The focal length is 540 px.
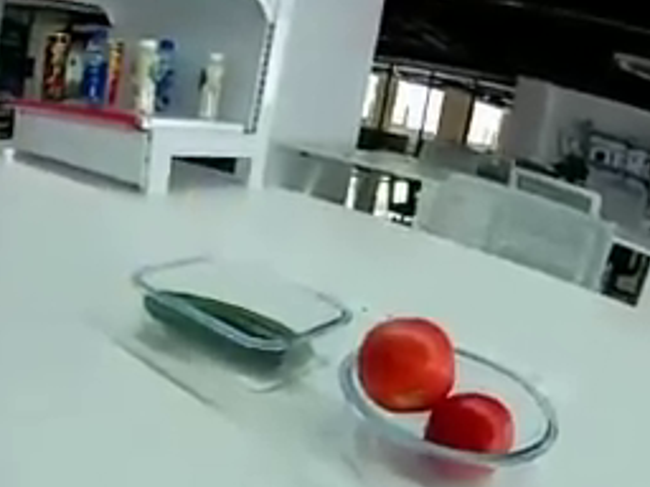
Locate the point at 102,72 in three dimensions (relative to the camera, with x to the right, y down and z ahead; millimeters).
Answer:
(-562, -457, 1252)

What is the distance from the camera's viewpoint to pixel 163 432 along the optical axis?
364mm

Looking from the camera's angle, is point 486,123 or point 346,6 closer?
point 346,6

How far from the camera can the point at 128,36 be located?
1538 mm

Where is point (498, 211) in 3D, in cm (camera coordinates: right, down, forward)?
(44.0, -8.6, 130.6)

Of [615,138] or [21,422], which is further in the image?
[615,138]

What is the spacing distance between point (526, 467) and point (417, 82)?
589.7 cm

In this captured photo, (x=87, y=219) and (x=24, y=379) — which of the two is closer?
(x=24, y=379)

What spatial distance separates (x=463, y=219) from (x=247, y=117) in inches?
24.34

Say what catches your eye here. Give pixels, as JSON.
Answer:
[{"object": "round clear glass bowl", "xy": [531, 412]}]

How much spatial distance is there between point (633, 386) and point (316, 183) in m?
2.94

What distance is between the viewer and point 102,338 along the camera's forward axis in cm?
48.2

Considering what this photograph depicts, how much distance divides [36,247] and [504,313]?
2.312 ft

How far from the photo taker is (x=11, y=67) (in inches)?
217.45

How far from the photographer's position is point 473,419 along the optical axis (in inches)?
14.45

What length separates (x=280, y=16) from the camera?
131.0 cm

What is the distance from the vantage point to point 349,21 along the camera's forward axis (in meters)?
3.34

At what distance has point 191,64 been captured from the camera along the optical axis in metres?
1.42
